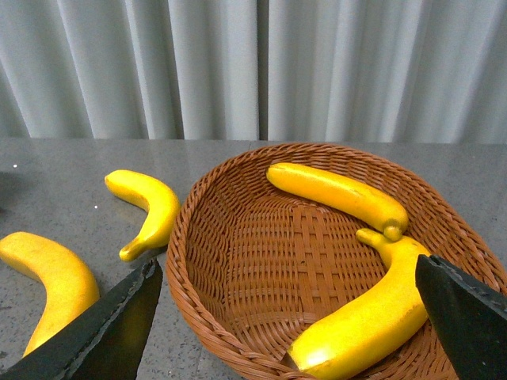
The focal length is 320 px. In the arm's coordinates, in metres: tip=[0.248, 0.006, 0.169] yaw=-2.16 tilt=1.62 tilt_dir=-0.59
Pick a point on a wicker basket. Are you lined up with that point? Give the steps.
Wicker basket: pixel (264, 260)
Going straight down, the gripper lands: below the picture
Error right in the picture ≈ -0.001 m
Error up in the picture ≈ 0.168 m
Picture right, in the arm's axes = (cos(yaw), sin(yaw)) = (cos(-2.16), sin(-2.16)) = (-0.556, -0.831)
Picture up, in the arm's axes = (-sin(yaw), cos(yaw)) = (0.831, -0.556)
Move = error right · picture right + error up · picture up = -0.001 · (-0.556, -0.831) + 0.168 · (0.831, -0.556) = (0.140, -0.093) m
New position = tip + move = (0.248, 0.006) + (0.140, -0.093) = (0.388, -0.087) m
Length of the move = √(0.140² + (-0.093)²) = 0.168 m
Lined up (within 0.02 m)? 0.168 ≥ 0.02, so no
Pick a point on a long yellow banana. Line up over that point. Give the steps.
Long yellow banana: pixel (34, 255)
Going straight down, the gripper lands: below the picture
Error right in the picture ≈ -0.214 m
Error up in the picture ≈ 0.149 m
Picture right, in the arm's axes = (cos(yaw), sin(yaw)) = (cos(-2.16), sin(-2.16)) = (-0.556, -0.831)
Picture up, in the arm's axes = (-sin(yaw), cos(yaw)) = (0.831, -0.556)
Move = error right · picture right + error up · picture up = -0.214 · (-0.556, -0.831) + 0.149 · (0.831, -0.556) = (0.243, 0.095) m
New position = tip + move = (0.248, 0.006) + (0.243, 0.095) = (0.491, 0.101) m
Length of the move = √(0.243² + 0.095²) = 0.261 m
Lined up already (within 0.02 m)? 0.261 ≥ 0.02, so no
